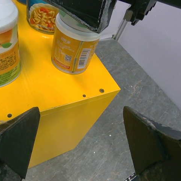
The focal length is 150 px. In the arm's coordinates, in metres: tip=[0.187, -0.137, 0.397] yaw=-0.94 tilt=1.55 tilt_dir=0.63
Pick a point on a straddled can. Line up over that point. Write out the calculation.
Straddled can: pixel (71, 49)
Going straight down, the gripper lands at: (48, 173)
Error right in the image ≈ -0.014 m (as if seen from straight overhead; perspective puts the point's pixel right of the landing spot)
Error up in the image ≈ 0.092 m
Image right, in the arm's axes = (cos(yaw), sin(yaw)) = (cos(-0.94), sin(-0.94)) = (0.590, -0.808)
Image up, in the arm's axes = (-sin(yaw), cos(yaw)) = (0.808, 0.590)
Move = error right × image right + error up × image up = -0.014 × (0.590, -0.808) + 0.092 × (0.808, 0.590) = (0.066, 0.066) m
Target = tip + move = (0.187, -0.137) + (0.066, 0.066) = (0.253, -0.071) m
Distance to move = √(0.066² + 0.066²) = 0.093 m
Already lined up (within 0.02 m)? 0.093 ≥ 0.02, so no
